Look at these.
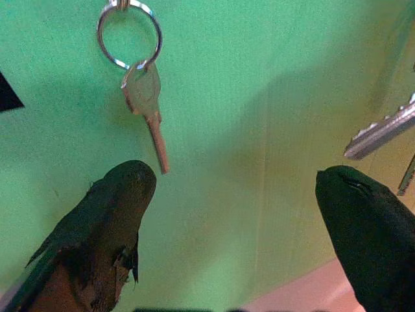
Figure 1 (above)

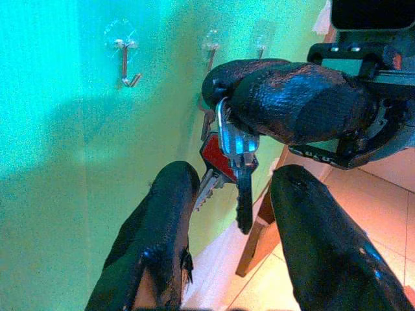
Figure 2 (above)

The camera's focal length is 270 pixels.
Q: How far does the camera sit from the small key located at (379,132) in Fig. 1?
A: The camera is 0.101 metres from the small key located at (379,132) in Fig. 1.
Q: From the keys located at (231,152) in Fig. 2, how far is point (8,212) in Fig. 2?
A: It comes to 0.133 metres.
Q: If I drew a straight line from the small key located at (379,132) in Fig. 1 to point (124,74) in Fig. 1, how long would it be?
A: Close to 0.101 metres.
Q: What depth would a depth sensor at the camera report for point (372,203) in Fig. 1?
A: Estimated at 0.072 metres.
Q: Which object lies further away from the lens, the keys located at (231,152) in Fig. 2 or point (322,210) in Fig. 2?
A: The keys located at (231,152) in Fig. 2, by depth.
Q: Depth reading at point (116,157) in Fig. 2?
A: Looks like 0.190 metres.
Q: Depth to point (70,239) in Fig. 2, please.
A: 0.190 metres, roughly.
